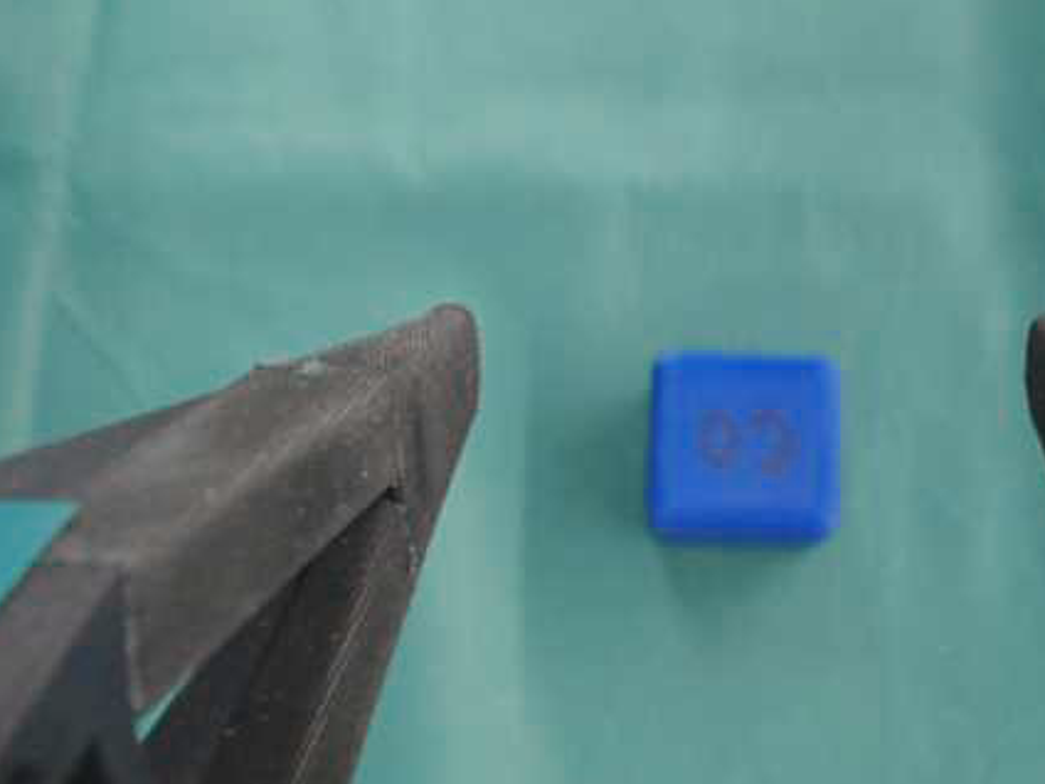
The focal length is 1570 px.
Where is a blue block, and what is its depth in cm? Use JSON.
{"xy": [740, 442], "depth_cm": 32.0}
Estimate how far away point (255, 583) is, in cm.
10.9
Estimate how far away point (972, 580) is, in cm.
35.5
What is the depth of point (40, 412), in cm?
35.7
